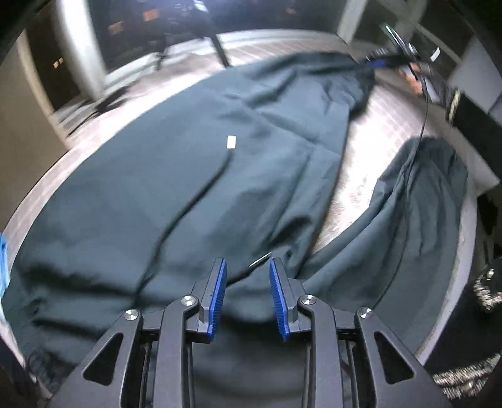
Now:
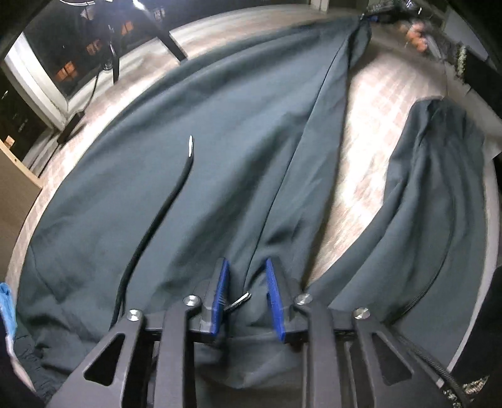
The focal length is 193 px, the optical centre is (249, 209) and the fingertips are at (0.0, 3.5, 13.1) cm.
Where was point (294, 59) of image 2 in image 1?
[315, 84]
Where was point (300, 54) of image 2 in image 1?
[321, 81]
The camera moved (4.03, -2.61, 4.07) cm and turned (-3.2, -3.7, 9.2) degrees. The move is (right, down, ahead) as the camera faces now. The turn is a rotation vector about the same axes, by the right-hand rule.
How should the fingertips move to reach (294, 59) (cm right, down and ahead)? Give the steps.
Match in image 1: (315, 84)
Lens distortion: too large to triangulate
Depth by eye ≈ 19.6 cm
Right of the camera ≈ 6.1 cm
Down from the camera ≈ -20.3 cm
From the fingertips = (right, down, depth) - fingertips = (6.1, -20.3, 19.6) - (0.0, 3.5, 13.1) = (6.1, -23.8, 6.5) cm
Between the fingers? no
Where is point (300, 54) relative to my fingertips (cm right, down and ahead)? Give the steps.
Match in image 1: (321, 81)
Lens distortion: too large to triangulate
Depth by eye ≈ 19.6 cm
Right of the camera ≈ 7.1 cm
Down from the camera ≈ -21.5 cm
From the fingertips = (right, down, depth) - fingertips = (7.1, -21.5, 19.6) - (0.0, 3.5, 13.1) = (7.1, -25.0, 6.5) cm
Between the fingers? no
